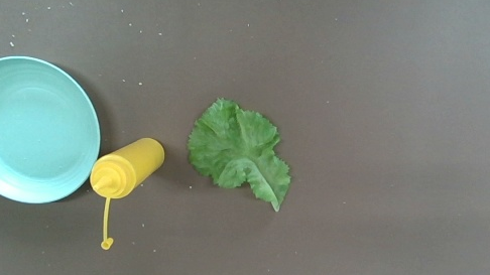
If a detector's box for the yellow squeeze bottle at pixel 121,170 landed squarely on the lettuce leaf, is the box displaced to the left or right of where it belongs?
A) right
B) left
A
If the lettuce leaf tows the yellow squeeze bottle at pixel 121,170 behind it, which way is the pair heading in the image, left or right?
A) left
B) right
B
